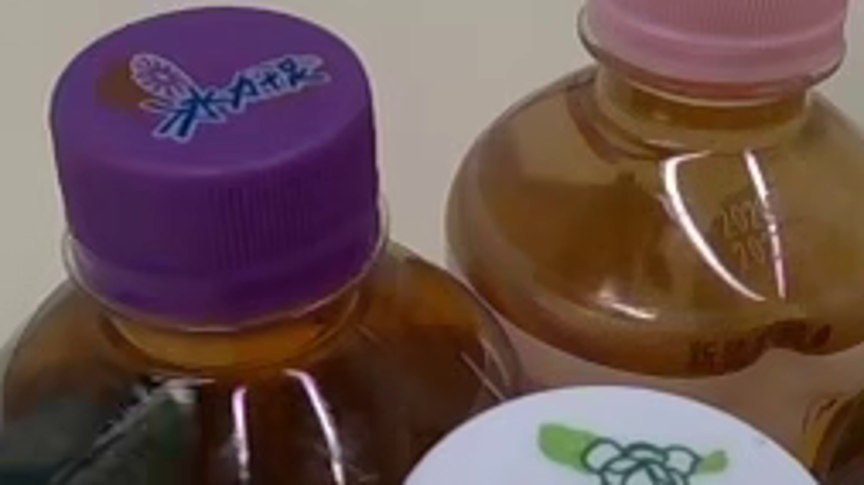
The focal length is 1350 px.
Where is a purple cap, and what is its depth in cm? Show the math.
Location: (213, 131)
Opposite edges: (59, 179), (372, 152)
Size in pixels = √((372 - 59)² + (179 - 152)²) = 314 px
True size ≈ 2.7 cm
Distance from the camera = focal length × true size / size in pixels = 1350 × 2.7 / 314 = 11.6 cm
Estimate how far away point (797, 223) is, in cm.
15.9
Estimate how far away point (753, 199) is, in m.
0.158
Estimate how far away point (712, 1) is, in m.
0.144
